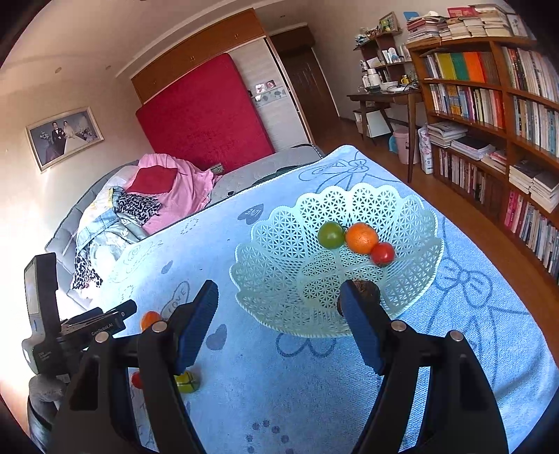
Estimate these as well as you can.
What's the spatial distance between the white basket at (280,300) and the green tomato at (331,235)?
About 0.10 m

How far does the camera sit from the green tomato at (331,235)?
About 0.25 m

At what distance from the camera does the white basket at (280,300) appear?
About 0.21 m

